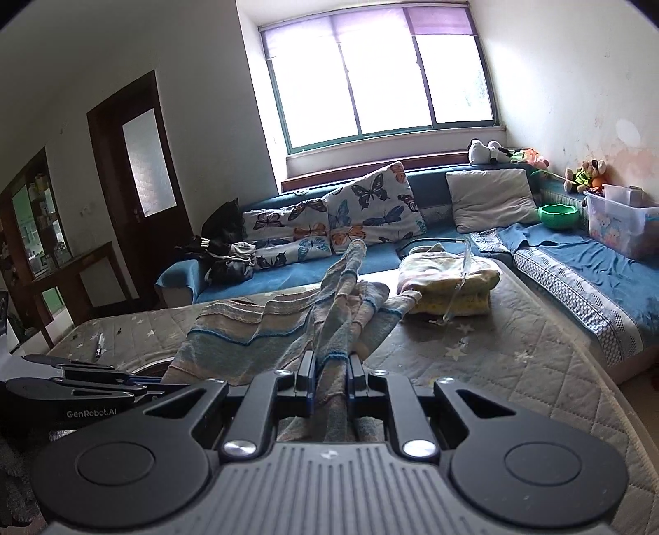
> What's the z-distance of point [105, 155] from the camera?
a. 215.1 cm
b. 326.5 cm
a.
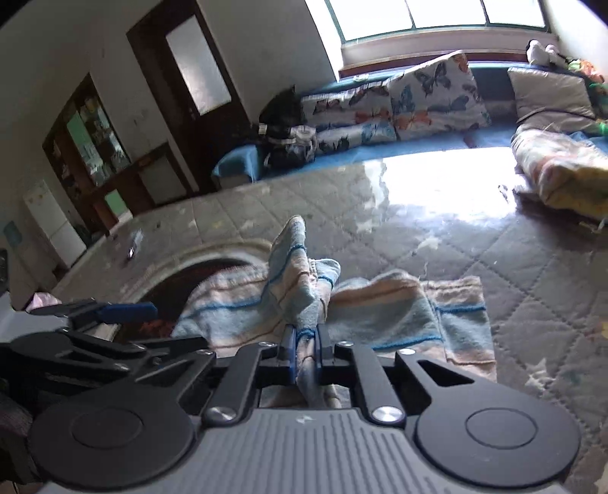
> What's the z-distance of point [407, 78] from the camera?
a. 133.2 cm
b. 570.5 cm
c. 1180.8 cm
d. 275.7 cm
a.
